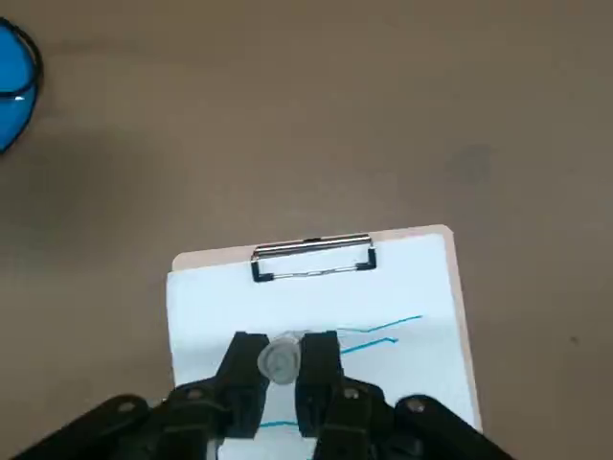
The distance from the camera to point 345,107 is 12 in.
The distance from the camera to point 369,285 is 11 in.
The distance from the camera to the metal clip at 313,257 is 11 in.
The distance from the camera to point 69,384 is 11 in.
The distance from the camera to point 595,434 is 11 in.
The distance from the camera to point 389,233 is 12 in.
